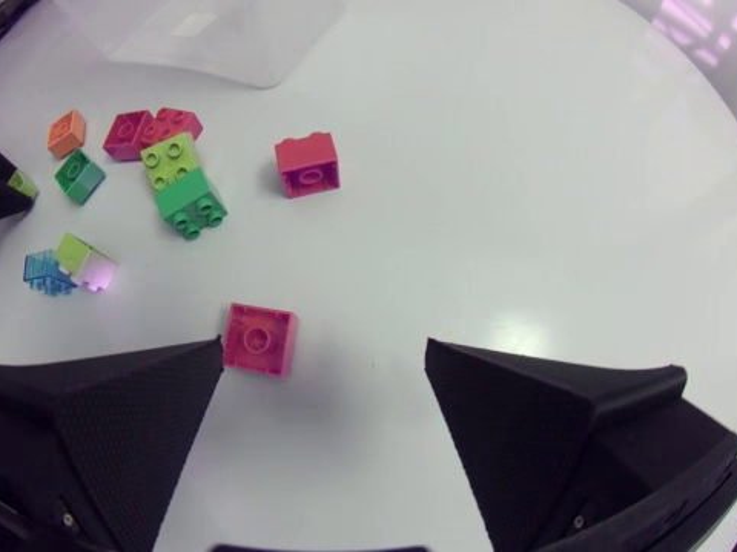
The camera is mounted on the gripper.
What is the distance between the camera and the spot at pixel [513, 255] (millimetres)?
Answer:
Roughly 195 mm
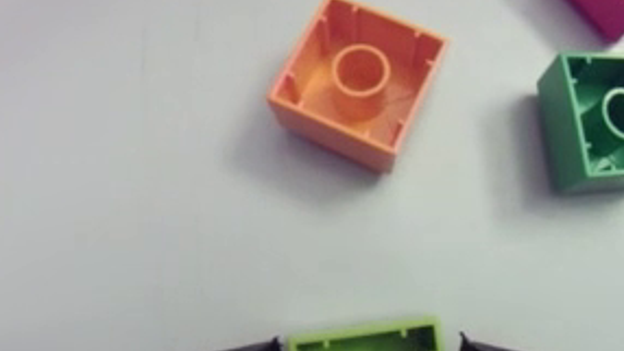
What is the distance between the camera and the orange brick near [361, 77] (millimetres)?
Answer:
Roughly 118 mm
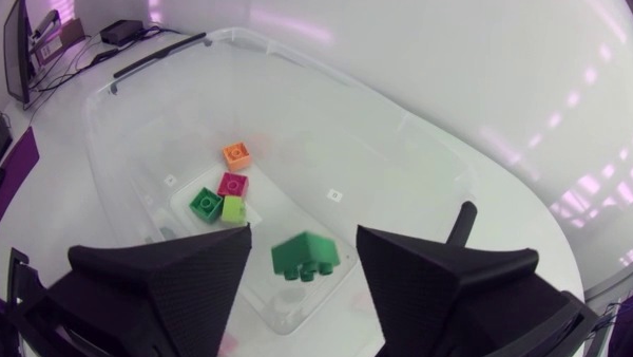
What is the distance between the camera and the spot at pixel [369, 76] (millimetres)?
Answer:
Roughly 461 mm
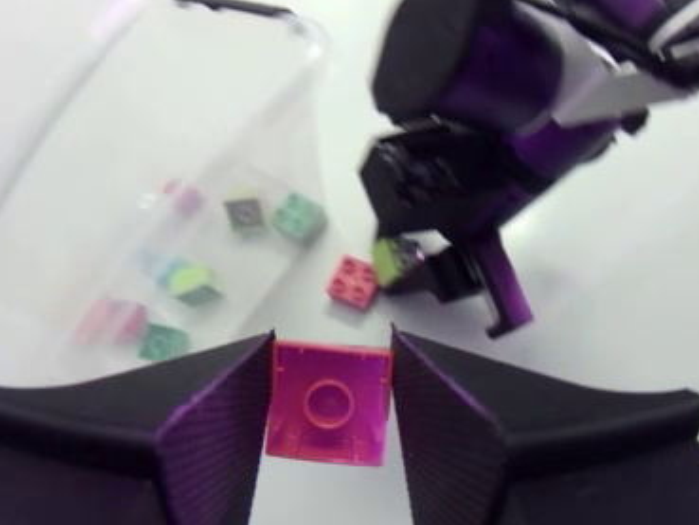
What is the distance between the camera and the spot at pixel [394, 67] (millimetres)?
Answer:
Roughly 156 mm
